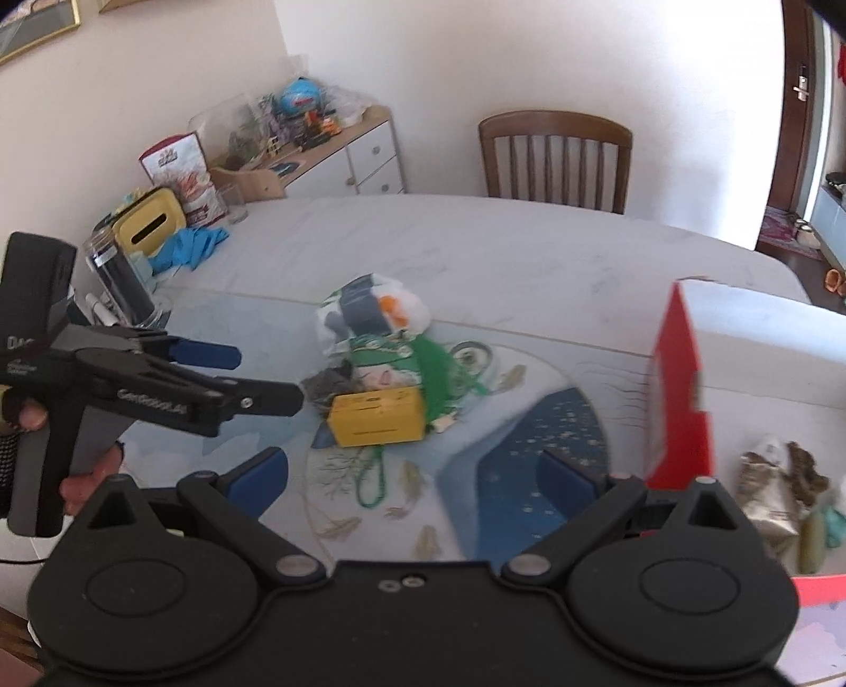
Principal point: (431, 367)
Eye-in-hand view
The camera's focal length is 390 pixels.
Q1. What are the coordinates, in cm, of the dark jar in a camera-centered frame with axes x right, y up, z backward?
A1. -44.9, 12.9, -46.3

